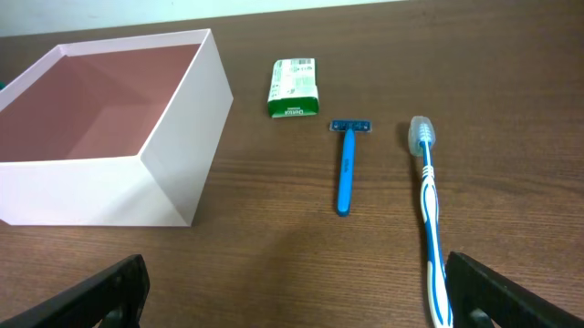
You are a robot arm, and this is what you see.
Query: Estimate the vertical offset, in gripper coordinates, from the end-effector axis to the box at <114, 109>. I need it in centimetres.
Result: The up/down offset of the box at <114, 109> from the tool axis, in the end effector's frame, is 3 centimetres down.
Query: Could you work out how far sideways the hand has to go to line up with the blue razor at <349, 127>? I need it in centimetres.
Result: 6 centimetres right to line up with the blue razor at <349, 127>.
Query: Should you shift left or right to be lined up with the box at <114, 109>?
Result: left
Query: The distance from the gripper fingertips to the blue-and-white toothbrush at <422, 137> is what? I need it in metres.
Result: roughly 0.22 metres
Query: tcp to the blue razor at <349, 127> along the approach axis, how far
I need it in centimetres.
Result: Around 23 centimetres forward.
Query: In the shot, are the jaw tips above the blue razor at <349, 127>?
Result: No.
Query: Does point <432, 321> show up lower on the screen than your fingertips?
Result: Yes.
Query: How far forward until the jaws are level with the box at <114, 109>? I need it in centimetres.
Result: Roughly 33 centimetres ahead of the tips.
